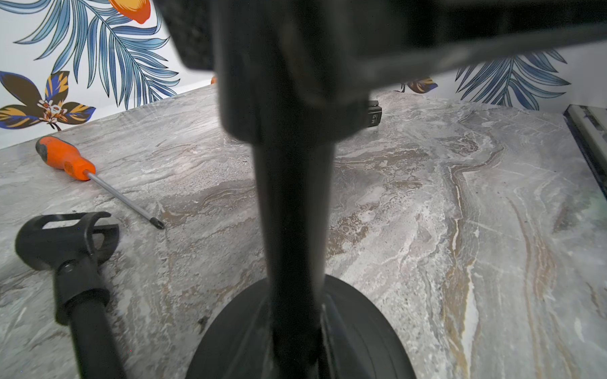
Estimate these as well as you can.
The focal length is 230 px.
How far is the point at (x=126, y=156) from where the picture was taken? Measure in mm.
The camera is 298 mm from the point at (x=126, y=156).
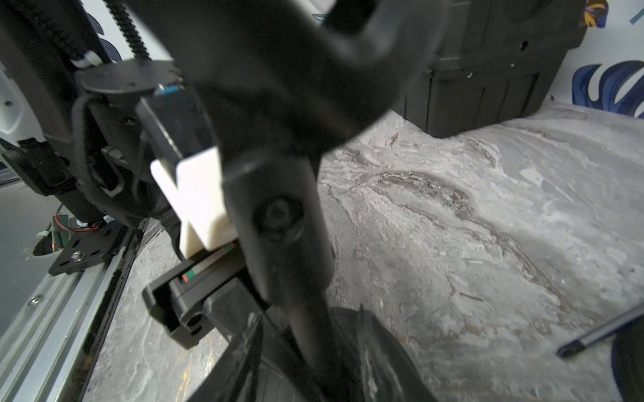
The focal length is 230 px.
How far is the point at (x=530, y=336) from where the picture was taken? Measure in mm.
The camera is 155 mm from the point at (x=530, y=336).
